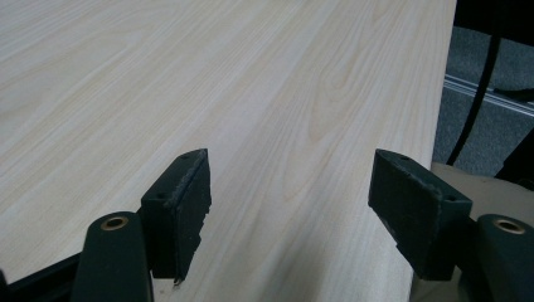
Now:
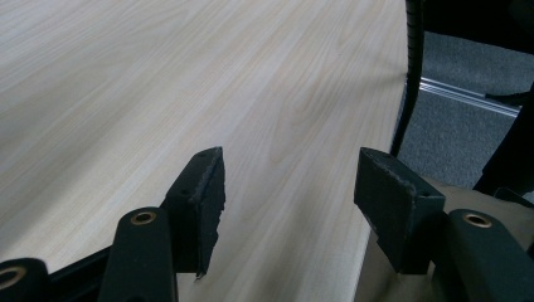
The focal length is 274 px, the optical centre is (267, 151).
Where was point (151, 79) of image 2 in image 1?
[175, 48]
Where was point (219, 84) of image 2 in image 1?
[249, 56]
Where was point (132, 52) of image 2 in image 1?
[153, 18]
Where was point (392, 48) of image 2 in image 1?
[430, 26]
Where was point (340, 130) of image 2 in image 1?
[382, 108]
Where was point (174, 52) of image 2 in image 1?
[198, 20]
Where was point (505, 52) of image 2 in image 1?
[515, 46]
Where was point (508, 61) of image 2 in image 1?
[518, 55]
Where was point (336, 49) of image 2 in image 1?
[372, 25]
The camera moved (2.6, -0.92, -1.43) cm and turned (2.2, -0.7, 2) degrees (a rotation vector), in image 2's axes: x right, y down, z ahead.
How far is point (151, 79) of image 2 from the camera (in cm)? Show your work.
In image 1: (175, 48)
Lens distortion: small
Corrected for the turn = (175, 48) rotated by (-2.2, 0.7, -2) degrees = (177, 63)
Shift in x = 177 - 151 = 26 px
Pixels from centre = 177 - 267 = -90 px
Depth = (focal length * move right - pixels from centre * move ahead) / shift = (274 * 2.6 - (-90) * (-1.43)) / 26 = (712.4 - 128.7) / 26 = 583.7 / 26 = 22.5 cm
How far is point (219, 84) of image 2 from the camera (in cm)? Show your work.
In image 1: (249, 56)
Lens distortion: small
Corrected for the turn = (249, 56) rotated by (-2.2, 0.7, -2) degrees = (249, 68)
Shift in x = 249 - 219 = 30 px
Pixels from centre = 249 - 267 = -18 px
Depth = (focal length * move right - pixels from centre * move ahead) / shift = (274 * 2.6 - (-18) * (-1.43)) / 30 = (712.4 - 25.74) / 30 = 686.66 / 30 = 22.9 cm
